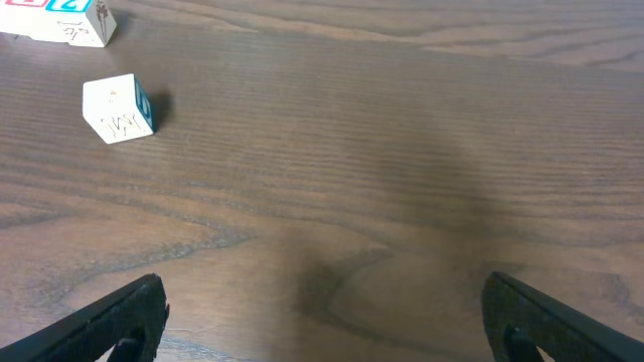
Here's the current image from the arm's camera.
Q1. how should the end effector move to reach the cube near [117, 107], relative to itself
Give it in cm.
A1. left by 12.3 centimetres, up by 3.0 centimetres, forward by 12.4 centimetres

